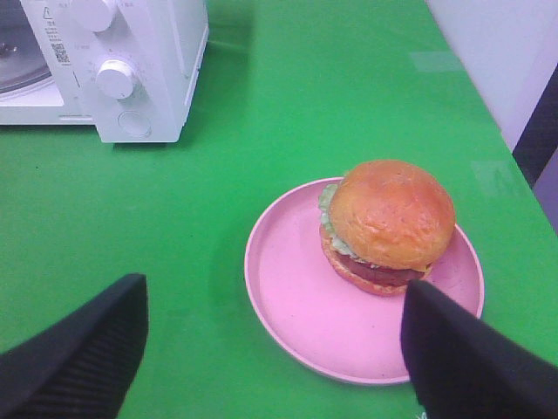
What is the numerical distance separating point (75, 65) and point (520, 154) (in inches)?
22.01

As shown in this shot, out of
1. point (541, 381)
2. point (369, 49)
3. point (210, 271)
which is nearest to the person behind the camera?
point (541, 381)

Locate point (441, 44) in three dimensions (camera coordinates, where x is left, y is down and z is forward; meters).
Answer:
(-0.256, -0.235, 0.695)

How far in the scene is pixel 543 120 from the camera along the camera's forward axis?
0.555 meters

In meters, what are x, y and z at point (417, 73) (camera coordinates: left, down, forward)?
(-0.201, -0.174, 0.641)

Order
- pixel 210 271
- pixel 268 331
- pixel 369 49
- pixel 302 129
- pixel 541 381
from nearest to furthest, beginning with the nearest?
1. pixel 541 381
2. pixel 268 331
3. pixel 210 271
4. pixel 302 129
5. pixel 369 49

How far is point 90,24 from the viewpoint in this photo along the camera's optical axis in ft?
1.306

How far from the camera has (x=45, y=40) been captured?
42.7 cm

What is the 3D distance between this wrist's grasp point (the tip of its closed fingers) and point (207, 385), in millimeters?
262

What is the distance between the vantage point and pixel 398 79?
0.631 m

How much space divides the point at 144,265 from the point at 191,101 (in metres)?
0.262

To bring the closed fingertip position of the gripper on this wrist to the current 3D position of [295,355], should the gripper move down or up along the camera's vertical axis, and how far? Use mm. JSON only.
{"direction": "down", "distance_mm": 95}

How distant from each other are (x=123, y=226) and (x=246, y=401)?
0.718ft

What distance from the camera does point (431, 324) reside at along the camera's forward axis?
0.343ft

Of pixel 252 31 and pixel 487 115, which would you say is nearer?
pixel 487 115

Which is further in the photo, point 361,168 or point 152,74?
point 152,74

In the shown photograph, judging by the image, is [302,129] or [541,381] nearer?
[541,381]

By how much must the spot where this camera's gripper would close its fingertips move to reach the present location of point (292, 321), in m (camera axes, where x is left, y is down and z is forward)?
(-0.011, 0.079, 0.255)

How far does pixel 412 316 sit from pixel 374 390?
0.854 feet

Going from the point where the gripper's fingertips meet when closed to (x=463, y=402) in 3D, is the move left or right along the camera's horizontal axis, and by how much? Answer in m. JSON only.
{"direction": "right", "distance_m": 0.037}

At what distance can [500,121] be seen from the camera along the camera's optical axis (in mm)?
581

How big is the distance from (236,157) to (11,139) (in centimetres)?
28.6

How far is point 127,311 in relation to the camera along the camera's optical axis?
10.1cm

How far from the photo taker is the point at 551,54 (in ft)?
1.632

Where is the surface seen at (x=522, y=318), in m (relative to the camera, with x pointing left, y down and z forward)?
(-0.211, 0.108, 0.382)

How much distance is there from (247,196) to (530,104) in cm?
36.8

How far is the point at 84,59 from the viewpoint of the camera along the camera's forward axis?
0.441m
